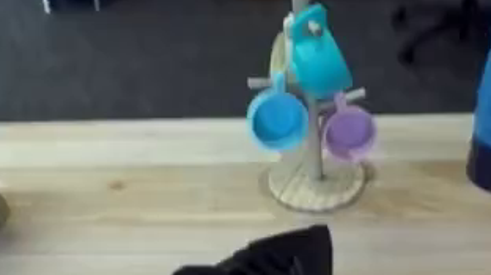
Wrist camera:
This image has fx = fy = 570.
Q1. To pick up the purple cup @ column 350, row 129, how wide is it across, in meters?
A1. Approximately 0.054m.

Q2. Find the distance between the purple cup @ column 350, row 129 and the camera. I need it in meters.
A2. Approximately 0.575m.

